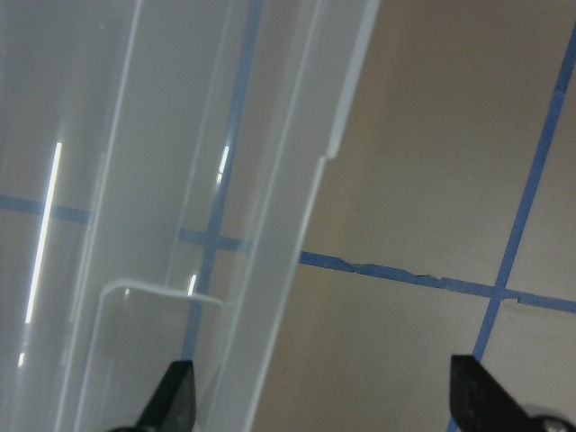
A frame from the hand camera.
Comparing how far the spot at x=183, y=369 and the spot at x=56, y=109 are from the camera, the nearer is the spot at x=183, y=369.
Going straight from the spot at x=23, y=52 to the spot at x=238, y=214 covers 18.1 centimetres.
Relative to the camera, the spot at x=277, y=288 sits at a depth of 33.0 centimetres.
